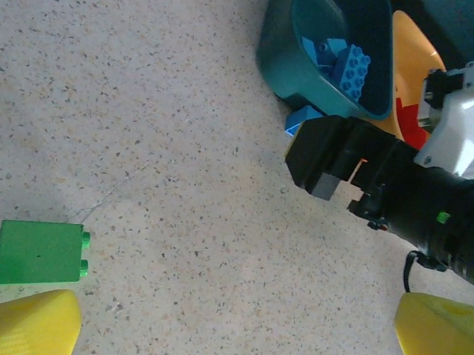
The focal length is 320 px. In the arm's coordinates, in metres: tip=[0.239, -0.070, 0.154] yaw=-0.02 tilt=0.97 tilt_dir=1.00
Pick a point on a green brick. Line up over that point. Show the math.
Green brick: pixel (39, 253)
Going straight down, the gripper lands at: (100, 297)
Offset right in the picture ≈ -0.041 m
Offset up in the picture ≈ 0.022 m
Picture right, in the arm's axes = (cos(yaw), sin(yaw)) = (cos(-0.02), sin(-0.02)) = (1.000, -0.020)
Picture up, in the arm's axes = (-sin(yaw), cos(yaw)) = (0.020, 1.000)
Move = offset right × picture right + offset up × picture up = -0.041 × (1.000, -0.020) + 0.022 × (0.020, 1.000) = (-0.041, 0.023) m
New position = tip + move = (0.239, -0.070) + (-0.041, 0.023) = (0.198, -0.047) m
Distance to move = √((-0.041)² + 0.023²) = 0.047 m
Lined up already (within 0.02 m)? 0.047 ≥ 0.02, so no
